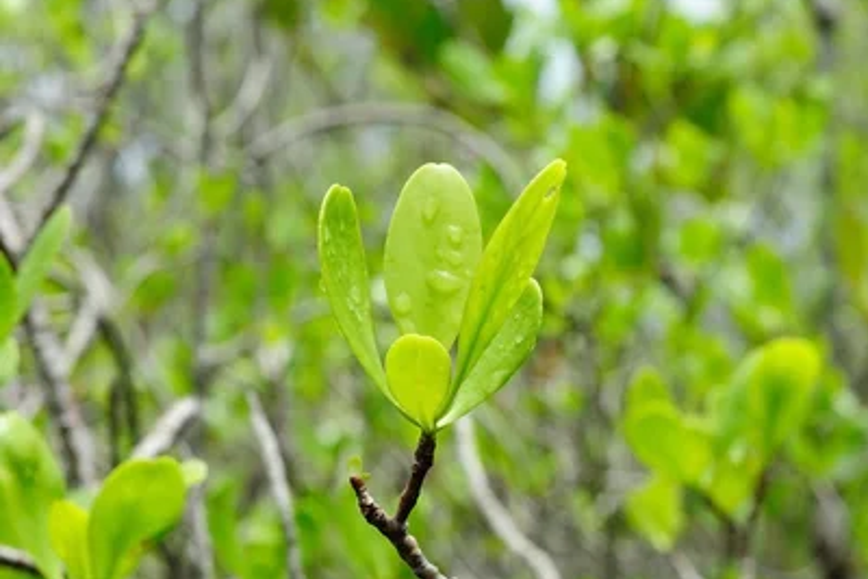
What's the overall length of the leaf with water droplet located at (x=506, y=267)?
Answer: 2.3 in
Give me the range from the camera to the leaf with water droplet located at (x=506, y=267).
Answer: 16.5 in
